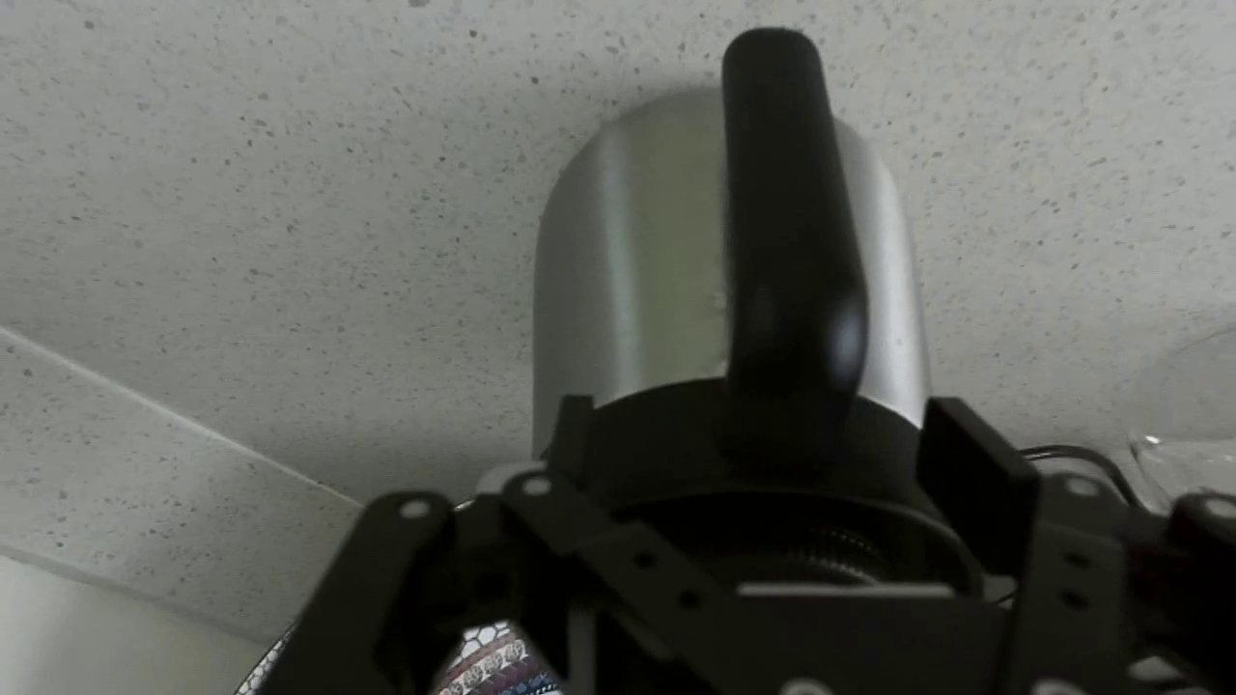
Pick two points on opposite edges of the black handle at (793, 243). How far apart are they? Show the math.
Real span ≈ 2.7 cm
Edge pixels: (728, 244), (856, 243)
Span in pixels = √((856 − 728)² + (244 − 243)²) = 128 px
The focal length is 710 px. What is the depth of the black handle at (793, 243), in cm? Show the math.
Depth = focal length × real span ÷ span in pixels = 710 × 2.7 ÷ 128 = 15.0 cm
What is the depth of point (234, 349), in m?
0.389
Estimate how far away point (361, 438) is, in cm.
44.9
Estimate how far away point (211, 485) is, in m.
0.435
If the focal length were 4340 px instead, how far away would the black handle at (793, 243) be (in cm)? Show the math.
Depth = focal length × real span ÷ span in pixels = 4340 × 2.7 ÷ 128 = 91.5 cm
